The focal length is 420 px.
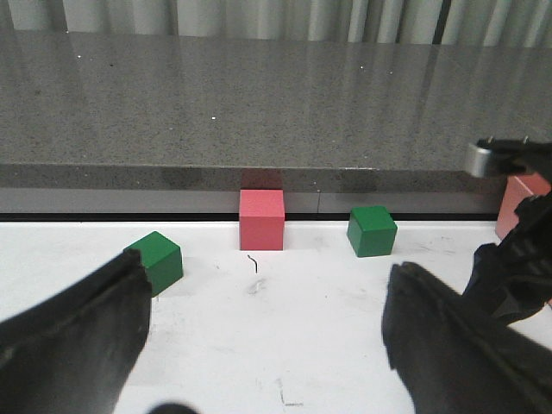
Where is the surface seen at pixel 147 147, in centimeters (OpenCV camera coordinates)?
(-18.6, -5.9, 60.9)

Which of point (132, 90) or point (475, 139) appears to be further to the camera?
point (132, 90)

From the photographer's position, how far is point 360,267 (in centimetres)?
56.0

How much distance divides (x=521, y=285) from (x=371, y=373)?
20.0 cm

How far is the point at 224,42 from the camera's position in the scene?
1052 millimetres

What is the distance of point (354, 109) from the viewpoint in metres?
0.751

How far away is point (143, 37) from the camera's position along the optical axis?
1055 mm

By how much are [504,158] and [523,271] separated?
3.42 inches

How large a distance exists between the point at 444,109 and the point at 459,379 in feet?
2.476

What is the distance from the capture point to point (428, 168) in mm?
592

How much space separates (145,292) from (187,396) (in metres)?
0.351

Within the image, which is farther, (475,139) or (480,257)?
(475,139)

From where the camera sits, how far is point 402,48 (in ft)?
3.537

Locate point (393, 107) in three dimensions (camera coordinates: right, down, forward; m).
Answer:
(0.210, -0.144, 0.762)

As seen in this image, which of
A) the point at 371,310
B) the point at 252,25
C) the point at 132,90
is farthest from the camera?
the point at 252,25

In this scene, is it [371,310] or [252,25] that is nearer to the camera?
[371,310]

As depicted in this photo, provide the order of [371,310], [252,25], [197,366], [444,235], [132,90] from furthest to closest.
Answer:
[252,25] > [132,90] > [444,235] > [371,310] > [197,366]

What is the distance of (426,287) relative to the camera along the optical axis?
0.091 meters

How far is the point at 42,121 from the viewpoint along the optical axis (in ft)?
2.164

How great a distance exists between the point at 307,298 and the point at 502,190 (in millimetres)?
335

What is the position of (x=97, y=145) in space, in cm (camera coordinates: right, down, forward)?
(-25.5, -6.1, 60.7)

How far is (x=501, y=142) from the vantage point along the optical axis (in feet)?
1.089

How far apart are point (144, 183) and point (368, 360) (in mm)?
365
